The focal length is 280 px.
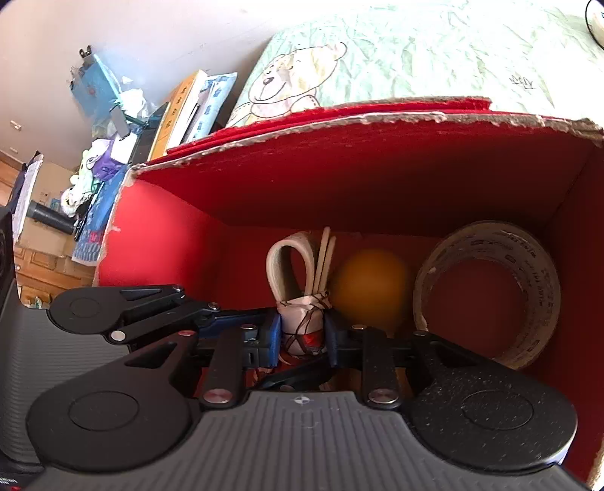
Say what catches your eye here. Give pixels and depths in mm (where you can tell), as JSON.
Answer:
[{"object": "doll", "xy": [302, 324], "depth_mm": 119}, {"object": "ball", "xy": [370, 291]}, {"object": "tape roll", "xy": [490, 291], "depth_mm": 144}]

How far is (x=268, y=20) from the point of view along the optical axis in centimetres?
39.9

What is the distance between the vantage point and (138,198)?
181 millimetres

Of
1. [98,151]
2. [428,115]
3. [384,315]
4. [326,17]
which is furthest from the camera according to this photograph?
[98,151]

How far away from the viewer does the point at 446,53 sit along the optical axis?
0.224 metres

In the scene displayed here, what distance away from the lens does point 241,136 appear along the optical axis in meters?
0.120

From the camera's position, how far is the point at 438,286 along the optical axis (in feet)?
0.528

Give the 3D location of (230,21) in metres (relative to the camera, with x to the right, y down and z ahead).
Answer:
(-0.137, -0.417, 0.391)

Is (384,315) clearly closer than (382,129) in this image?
No

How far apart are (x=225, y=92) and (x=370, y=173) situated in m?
0.412

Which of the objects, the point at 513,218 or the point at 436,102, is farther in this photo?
the point at 513,218

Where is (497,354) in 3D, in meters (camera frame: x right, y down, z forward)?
(0.118, 0.067, 0.129)

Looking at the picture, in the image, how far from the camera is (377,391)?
2.21 inches

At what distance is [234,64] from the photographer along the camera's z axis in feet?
1.627

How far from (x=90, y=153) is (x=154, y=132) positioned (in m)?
0.390

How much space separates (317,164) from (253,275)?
0.458ft

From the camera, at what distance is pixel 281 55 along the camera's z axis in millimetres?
360

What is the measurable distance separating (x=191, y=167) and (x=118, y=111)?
0.519 metres
